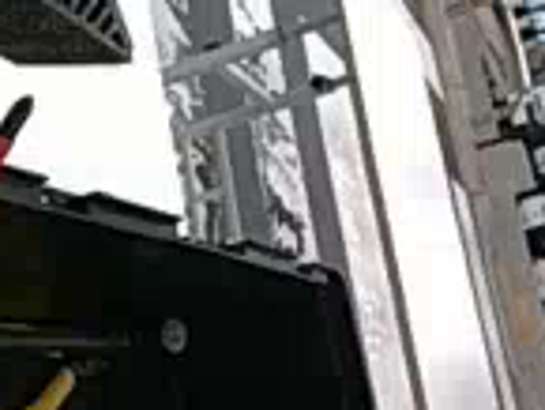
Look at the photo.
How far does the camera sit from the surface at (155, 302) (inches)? Depth: 20.2 in.
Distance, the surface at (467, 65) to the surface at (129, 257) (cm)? Estimated: 751.1 cm.
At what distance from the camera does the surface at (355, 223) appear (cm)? It's roughly 371.7 cm from the lens.
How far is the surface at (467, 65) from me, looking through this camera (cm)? The depth is 755.8 cm.
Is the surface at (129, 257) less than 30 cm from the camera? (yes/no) no
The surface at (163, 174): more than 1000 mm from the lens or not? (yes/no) no
